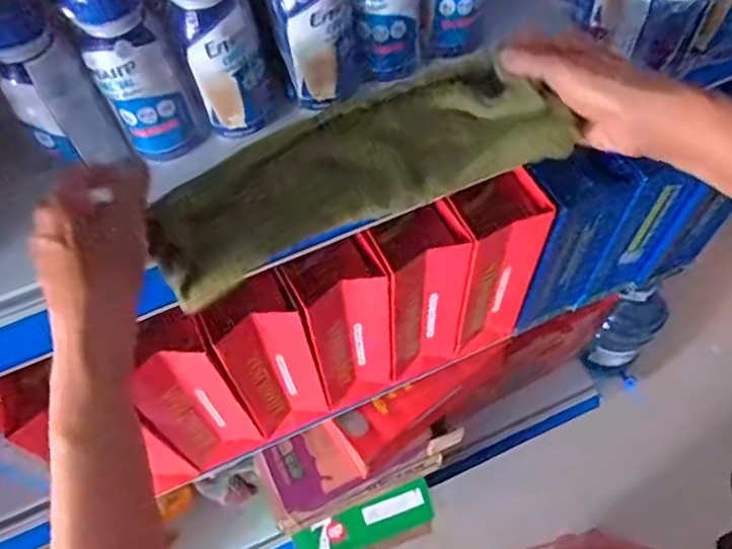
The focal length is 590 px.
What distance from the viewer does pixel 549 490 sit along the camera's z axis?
1.417 metres

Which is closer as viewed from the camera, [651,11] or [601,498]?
[651,11]

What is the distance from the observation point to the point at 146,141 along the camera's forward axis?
43.2 cm

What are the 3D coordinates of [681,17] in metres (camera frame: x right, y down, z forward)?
(0.214, -0.174, 0.403)

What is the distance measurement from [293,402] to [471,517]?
37.51 inches

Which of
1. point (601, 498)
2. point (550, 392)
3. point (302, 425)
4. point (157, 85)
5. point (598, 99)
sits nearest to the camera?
point (598, 99)

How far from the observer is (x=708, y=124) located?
0.329m

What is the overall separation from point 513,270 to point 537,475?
98.7 cm

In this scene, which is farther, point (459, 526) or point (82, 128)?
point (459, 526)

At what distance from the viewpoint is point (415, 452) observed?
33.27 inches

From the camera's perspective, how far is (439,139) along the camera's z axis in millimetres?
392

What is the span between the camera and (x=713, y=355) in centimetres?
123.5

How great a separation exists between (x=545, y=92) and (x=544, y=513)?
1.277 metres

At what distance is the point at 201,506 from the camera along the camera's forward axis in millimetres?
1186

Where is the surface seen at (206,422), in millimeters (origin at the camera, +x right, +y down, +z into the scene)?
(-166, 154, 617)

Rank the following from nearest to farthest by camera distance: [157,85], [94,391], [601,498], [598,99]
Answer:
1. [94,391]
2. [598,99]
3. [157,85]
4. [601,498]

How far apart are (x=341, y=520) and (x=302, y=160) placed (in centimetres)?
75.3

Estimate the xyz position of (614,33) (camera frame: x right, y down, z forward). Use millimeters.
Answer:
(193, -186, 460)

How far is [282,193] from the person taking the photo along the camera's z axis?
0.391 metres

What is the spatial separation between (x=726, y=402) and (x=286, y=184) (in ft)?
4.029

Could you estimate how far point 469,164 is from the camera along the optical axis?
39.0 centimetres

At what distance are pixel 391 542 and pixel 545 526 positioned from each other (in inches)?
20.40

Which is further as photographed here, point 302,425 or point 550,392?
point 550,392
